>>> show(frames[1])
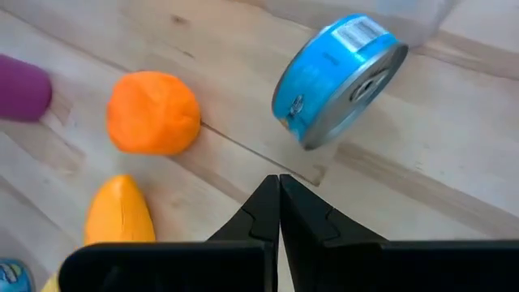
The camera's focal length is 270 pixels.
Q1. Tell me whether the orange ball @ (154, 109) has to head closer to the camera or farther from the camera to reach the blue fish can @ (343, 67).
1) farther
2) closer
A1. 2

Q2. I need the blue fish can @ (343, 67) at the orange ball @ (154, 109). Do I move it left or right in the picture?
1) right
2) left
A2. 2

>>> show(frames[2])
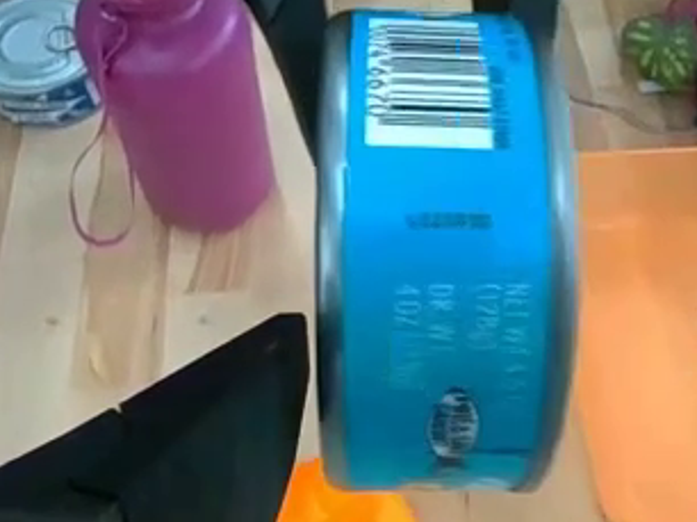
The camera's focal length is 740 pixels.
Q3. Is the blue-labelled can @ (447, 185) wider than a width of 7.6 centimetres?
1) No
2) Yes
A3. 1

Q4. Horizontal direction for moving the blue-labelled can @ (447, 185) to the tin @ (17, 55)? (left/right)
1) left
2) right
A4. 1

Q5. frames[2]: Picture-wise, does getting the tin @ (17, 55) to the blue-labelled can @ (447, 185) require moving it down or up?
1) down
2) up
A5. 1

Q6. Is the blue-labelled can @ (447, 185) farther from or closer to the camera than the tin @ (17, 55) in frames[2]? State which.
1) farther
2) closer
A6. 2

